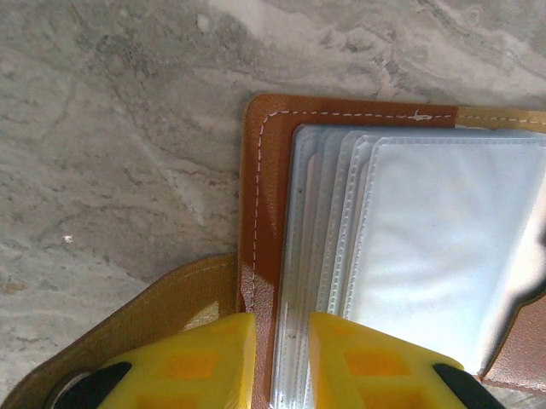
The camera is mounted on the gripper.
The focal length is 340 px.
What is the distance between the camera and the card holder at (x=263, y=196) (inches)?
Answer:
3.2 inches
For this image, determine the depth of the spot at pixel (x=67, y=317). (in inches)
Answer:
3.3 inches
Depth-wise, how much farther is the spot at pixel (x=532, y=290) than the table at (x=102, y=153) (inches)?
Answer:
1.7 inches
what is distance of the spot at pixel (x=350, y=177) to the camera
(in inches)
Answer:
3.0 inches
